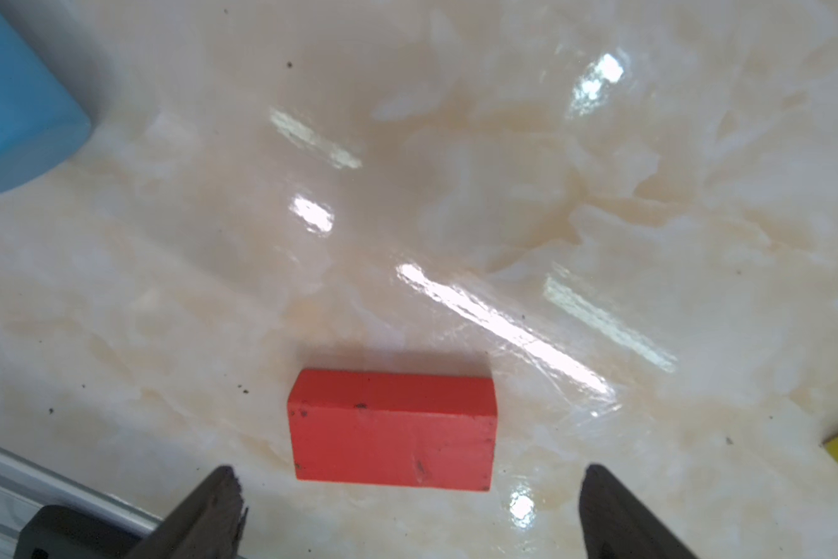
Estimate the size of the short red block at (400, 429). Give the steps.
Real size ≈ 6.0 cm
Endpoints: (289, 424), (495, 434)
Size in pixels = √((495 - 289)² + (434 - 424)²) = 206 px
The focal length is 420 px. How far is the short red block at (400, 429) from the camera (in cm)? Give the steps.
Depth = focal length × real size / size in pixels = 420 × 6.0 / 206 = 12.2 cm
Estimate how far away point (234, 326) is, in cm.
13.1
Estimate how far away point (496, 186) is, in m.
0.11
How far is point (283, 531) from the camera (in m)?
0.17
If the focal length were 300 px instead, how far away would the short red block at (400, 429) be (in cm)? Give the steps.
Depth = focal length × real size / size in pixels = 300 × 6.0 / 206 = 8.7 cm
